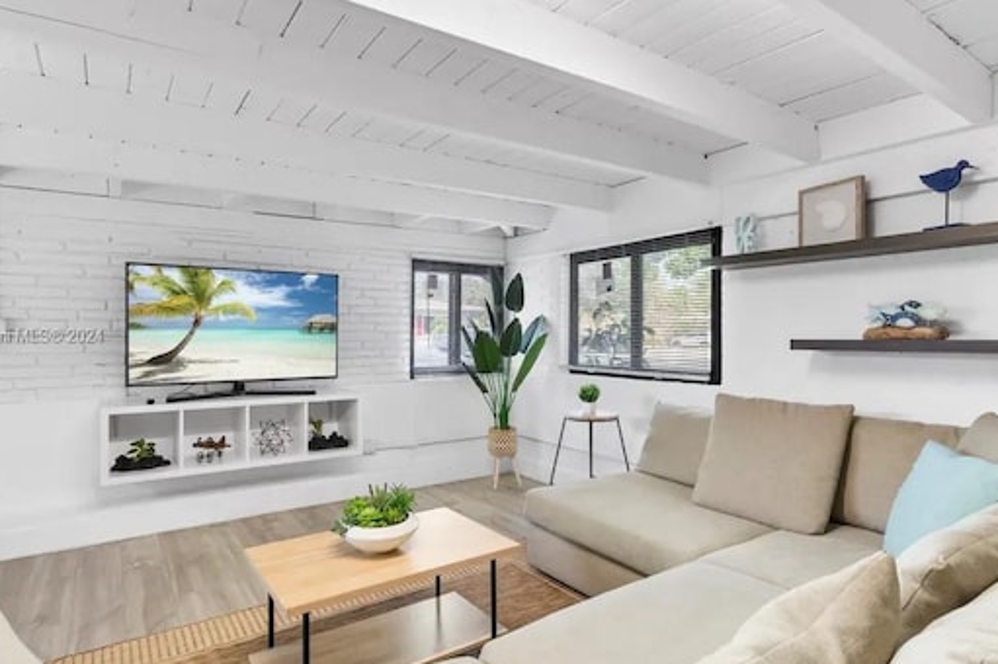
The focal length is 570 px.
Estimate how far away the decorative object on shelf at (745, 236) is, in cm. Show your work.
Endpoints: (746, 214), (745, 253)
True size ≈ 22.0 cm
Apparent size = sqrt((746 - 745)^2 + (253 - 214)^2) = 39 px
Distance = focal length * true size / apparent size = 570 * 22.0 / 39 = 321.5 cm
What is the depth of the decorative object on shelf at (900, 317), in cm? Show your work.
Endpoints: (865, 329), (949, 329)
True size ≈ 38.3 cm
Apparent size = 949 - 865 = 84 px
Distance = focal length * true size / apparent size = 570 * 38.3 / 84 = 259.9 cm
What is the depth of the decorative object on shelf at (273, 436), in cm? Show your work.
Endpoints: (254, 438), (292, 438)
True size ≈ 28.8 cm
Apparent size = 292 - 254 = 38 px
Distance = focal length * true size / apparent size = 570 * 28.8 / 38 = 432.0 cm
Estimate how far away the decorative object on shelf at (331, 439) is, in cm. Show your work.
Endpoints: (307, 444), (349, 439)
True size ≈ 32.0 cm
Apparent size = sqrt((349 - 307)^2 + (444 - 439)^2) = 42 px
Distance = focal length * true size / apparent size = 570 * 32.0 / 42 = 434.3 cm
